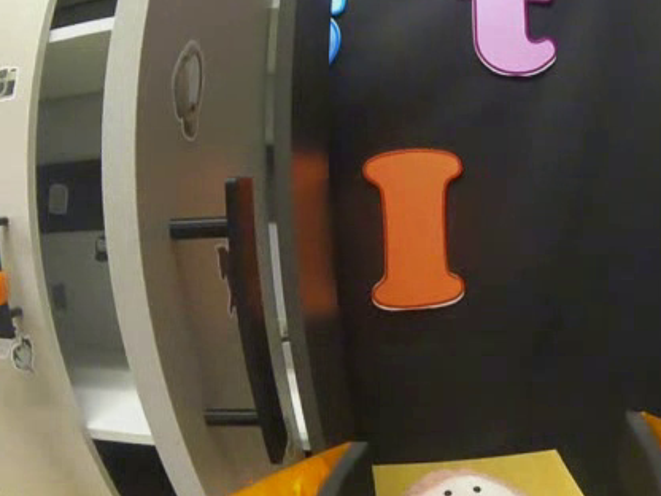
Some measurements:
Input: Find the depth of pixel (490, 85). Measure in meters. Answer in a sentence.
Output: The z-distance from the camera to pixel (490, 85) is 0.374 metres.
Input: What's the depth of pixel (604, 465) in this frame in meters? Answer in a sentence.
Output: Pixel (604, 465) has a depth from the camera of 0.390 metres.
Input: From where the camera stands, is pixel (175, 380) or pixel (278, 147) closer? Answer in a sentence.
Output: Of pixel (278, 147) and pixel (175, 380), the one nearer the lens is pixel (175, 380).
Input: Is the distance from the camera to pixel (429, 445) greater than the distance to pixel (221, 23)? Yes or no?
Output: Yes
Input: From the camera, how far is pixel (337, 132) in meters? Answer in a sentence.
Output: From where the picture was taken, pixel (337, 132) is about 0.385 metres away.
